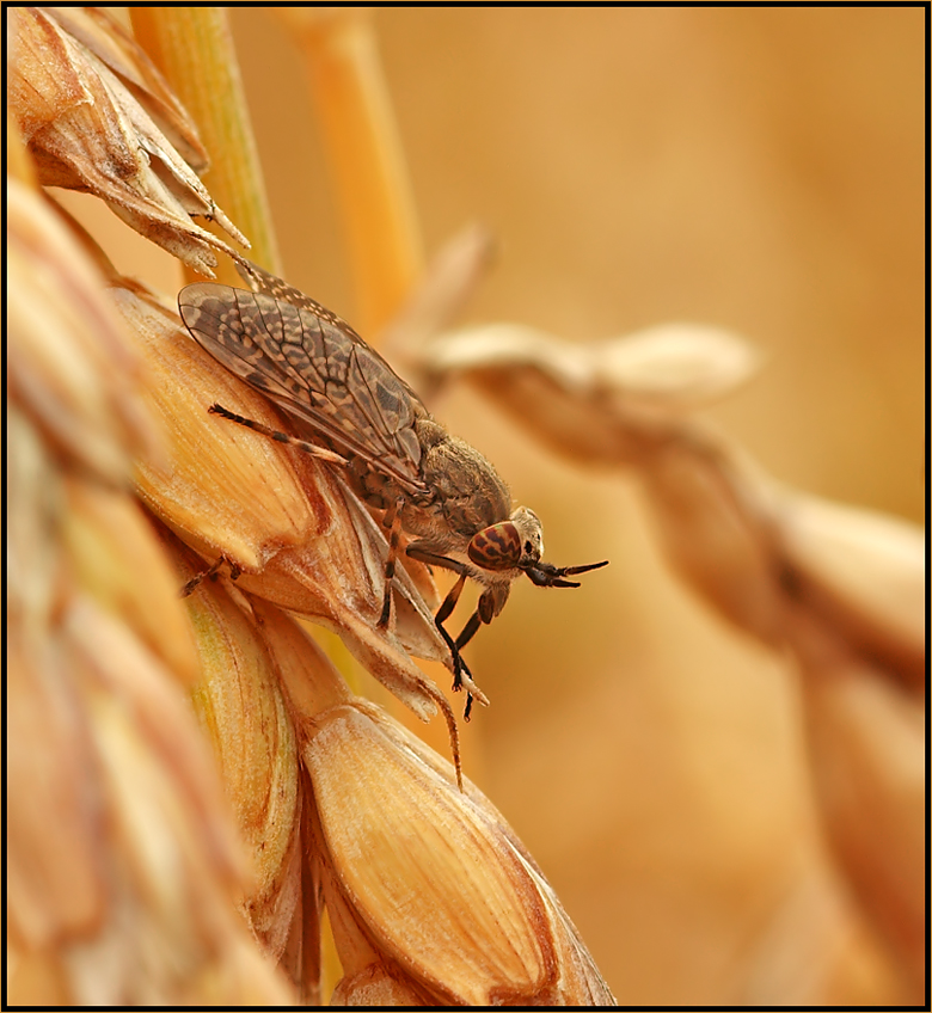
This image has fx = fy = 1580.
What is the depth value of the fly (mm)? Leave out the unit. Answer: 37
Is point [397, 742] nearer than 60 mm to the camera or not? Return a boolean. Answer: True
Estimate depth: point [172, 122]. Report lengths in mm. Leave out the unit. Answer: 28
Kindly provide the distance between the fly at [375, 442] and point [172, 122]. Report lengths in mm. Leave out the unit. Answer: 11
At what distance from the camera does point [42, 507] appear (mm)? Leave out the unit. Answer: 19
